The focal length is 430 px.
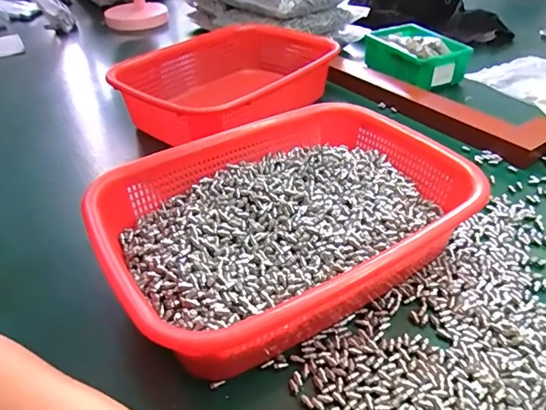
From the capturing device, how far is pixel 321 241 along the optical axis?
1.102 ft

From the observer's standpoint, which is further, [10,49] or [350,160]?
[10,49]

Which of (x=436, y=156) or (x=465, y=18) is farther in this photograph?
(x=465, y=18)

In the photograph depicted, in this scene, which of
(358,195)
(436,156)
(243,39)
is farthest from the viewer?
(243,39)

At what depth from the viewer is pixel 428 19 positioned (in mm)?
917

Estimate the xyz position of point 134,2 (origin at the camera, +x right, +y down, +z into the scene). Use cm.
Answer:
(-32.9, -48.1, 102.1)

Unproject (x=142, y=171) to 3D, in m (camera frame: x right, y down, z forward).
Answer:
(-0.112, -0.029, 0.370)

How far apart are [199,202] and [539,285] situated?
0.932ft

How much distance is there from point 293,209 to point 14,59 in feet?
2.30

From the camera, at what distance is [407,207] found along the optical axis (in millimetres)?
369

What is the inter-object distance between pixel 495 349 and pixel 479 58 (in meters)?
0.68

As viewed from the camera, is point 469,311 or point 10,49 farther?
point 10,49

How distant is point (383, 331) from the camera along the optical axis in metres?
0.31

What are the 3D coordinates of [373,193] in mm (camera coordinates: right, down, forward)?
(87, -10, 373)

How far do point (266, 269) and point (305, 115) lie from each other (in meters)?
0.18

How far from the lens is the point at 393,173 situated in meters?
0.40

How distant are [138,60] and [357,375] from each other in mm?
473

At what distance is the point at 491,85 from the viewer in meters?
0.64

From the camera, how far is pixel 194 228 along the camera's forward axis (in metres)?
0.34

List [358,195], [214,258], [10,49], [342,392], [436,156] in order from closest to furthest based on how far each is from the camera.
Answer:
1. [342,392]
2. [214,258]
3. [358,195]
4. [436,156]
5. [10,49]

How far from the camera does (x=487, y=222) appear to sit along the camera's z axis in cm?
40.0

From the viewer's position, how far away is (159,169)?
0.38m

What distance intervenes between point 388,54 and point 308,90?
17.8 cm
